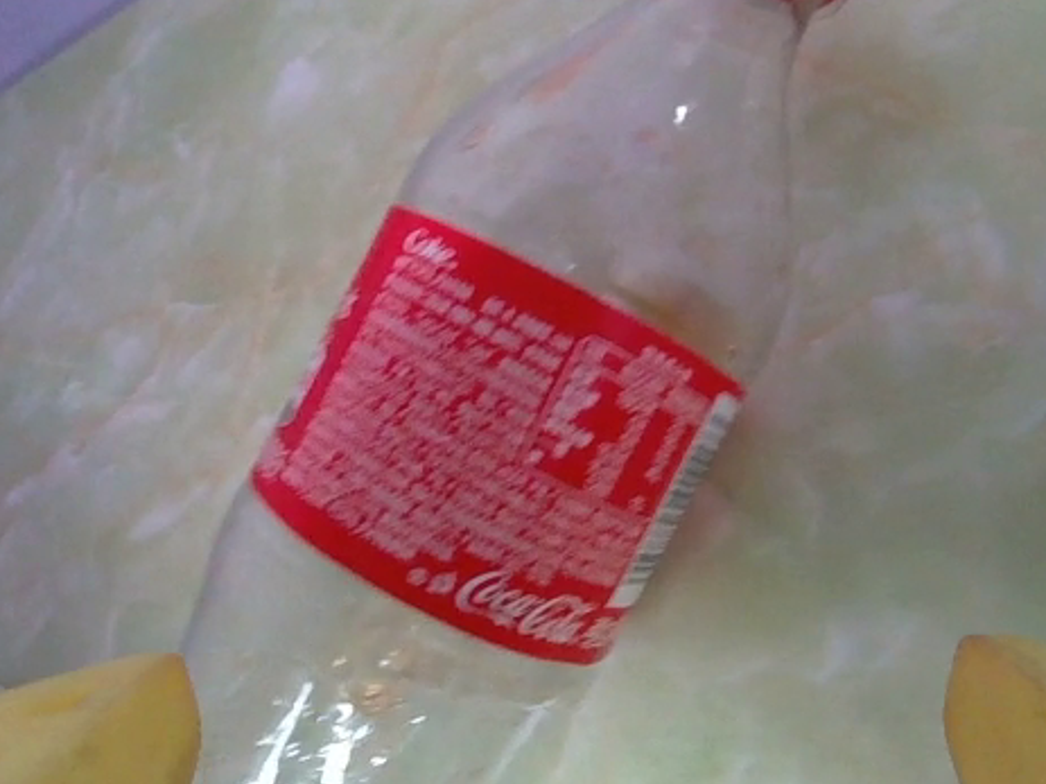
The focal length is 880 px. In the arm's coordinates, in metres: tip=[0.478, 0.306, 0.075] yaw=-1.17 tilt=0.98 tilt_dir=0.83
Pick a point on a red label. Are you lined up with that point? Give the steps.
Red label: pixel (493, 446)
Going straight down, the gripper lands at: (762, 702)
Offset right in the image ≈ -0.011 m
Offset up in the image ≈ 0.030 m
Image right, in the arm's axes = (cos(yaw), sin(yaw)) = (cos(-1.17), sin(-1.17)) = (0.390, -0.921)
Image up, in the arm's axes = (-sin(yaw), cos(yaw)) = (0.921, 0.390)
Move = offset right * image right + offset up * image up = -0.011 * (0.390, -0.921) + 0.030 * (0.921, 0.390) = (0.023, 0.022) m
Goal = tip + move = (0.478, 0.306) + (0.023, 0.022) = (0.501, 0.328) m
Distance to move = sqrt(0.023^2 + 0.022^2) = 0.032 m
Lined up (within 0.02 m)? 0.032 >= 0.02, so no
